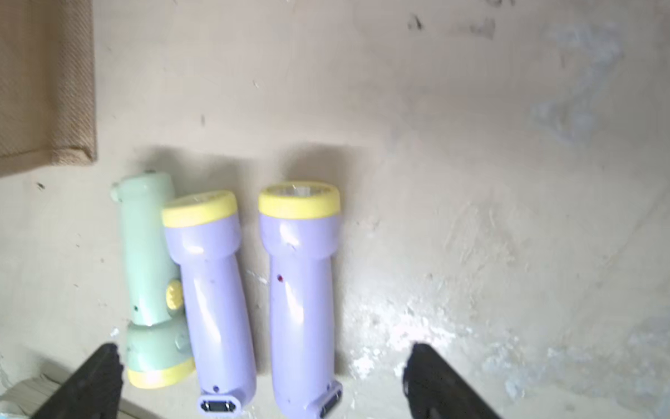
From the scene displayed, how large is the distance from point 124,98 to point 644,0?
0.30m

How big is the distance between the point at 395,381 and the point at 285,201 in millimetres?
126

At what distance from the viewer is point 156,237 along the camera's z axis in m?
0.22

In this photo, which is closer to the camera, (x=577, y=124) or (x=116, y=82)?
(x=577, y=124)

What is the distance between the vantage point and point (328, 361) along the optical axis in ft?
0.73

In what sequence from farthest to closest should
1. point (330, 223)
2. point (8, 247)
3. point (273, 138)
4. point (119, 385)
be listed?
1. point (8, 247)
2. point (273, 138)
3. point (330, 223)
4. point (119, 385)

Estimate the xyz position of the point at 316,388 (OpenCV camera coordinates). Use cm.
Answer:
(-1.3, 9.0, 21.9)

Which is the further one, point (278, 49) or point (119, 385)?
point (278, 49)

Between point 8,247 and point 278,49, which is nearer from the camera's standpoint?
point 278,49

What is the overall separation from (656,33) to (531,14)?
5.2 cm

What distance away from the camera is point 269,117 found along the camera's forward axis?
0.753 ft

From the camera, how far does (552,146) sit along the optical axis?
213mm

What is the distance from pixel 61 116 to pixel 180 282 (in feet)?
0.47

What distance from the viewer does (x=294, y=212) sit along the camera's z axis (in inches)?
7.54

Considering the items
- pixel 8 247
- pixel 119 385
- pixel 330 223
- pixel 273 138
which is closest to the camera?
pixel 119 385

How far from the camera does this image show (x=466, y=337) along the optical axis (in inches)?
9.27

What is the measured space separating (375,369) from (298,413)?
0.174 ft

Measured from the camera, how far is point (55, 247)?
270 mm

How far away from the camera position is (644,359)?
225 millimetres

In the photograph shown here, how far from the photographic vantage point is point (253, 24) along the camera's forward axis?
221 millimetres

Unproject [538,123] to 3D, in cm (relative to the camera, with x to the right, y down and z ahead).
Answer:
(10.2, -4.3, 21.2)

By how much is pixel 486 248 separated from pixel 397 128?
76 mm

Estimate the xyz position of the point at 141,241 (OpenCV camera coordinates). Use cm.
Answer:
(-12.0, 1.9, 21.7)
